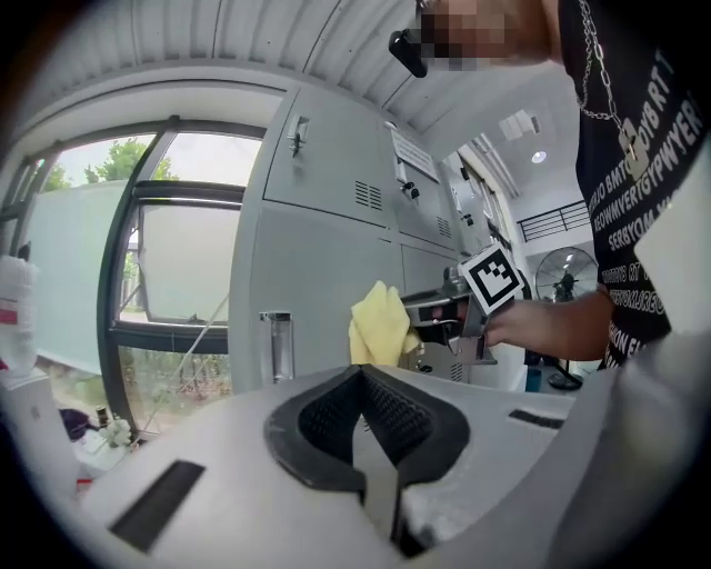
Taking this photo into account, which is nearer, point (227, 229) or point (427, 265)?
point (427, 265)

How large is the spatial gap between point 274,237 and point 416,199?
0.401 m

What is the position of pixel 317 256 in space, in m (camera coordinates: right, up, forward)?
(-0.065, 0.043, 0.266)

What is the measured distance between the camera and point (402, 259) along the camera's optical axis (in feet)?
1.213

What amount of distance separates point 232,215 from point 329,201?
98.4 cm

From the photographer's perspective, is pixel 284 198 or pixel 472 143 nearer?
pixel 284 198

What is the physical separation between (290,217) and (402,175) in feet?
1.201

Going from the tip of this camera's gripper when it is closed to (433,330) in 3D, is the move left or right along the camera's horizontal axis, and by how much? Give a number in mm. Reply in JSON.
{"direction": "right", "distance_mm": 118}

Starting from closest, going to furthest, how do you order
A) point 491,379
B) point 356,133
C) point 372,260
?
point 372,260, point 356,133, point 491,379

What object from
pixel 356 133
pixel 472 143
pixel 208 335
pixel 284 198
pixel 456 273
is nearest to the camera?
pixel 456 273

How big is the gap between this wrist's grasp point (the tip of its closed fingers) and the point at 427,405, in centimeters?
5.5

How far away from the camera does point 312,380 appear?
0.282 ft

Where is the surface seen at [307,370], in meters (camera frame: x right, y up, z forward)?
(-0.073, -0.127, 0.222)

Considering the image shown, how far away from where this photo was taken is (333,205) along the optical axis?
30.4cm

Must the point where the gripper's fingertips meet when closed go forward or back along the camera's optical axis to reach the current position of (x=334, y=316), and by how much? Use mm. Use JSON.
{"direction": "forward", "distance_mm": 152}

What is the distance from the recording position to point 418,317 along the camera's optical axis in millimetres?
213

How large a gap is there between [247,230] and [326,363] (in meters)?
0.236

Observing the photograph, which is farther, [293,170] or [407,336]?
[293,170]

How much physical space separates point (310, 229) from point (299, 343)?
0.599 feet

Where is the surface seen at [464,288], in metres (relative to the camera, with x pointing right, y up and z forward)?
(0.135, -0.007, 0.190)

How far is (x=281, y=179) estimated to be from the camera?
10.17 inches

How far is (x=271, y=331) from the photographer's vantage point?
0.203 m

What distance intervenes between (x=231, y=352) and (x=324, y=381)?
18.9 centimetres

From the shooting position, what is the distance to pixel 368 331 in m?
0.217

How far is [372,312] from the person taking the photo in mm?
221

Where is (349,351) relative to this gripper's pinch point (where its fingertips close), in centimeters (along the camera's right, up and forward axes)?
(-2.1, -6.0, 15.4)

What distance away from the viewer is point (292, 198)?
0.265 metres
